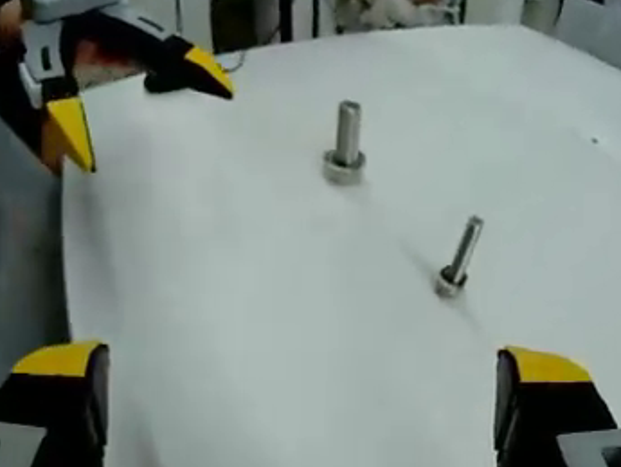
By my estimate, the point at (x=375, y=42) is 630 mm from the camera.
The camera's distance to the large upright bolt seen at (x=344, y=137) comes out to 293 mm.
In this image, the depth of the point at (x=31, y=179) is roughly 286 mm.
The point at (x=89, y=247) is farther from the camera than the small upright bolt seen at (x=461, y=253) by 41 mm.
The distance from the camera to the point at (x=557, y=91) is 514 mm.
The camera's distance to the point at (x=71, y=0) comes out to 185 mm.
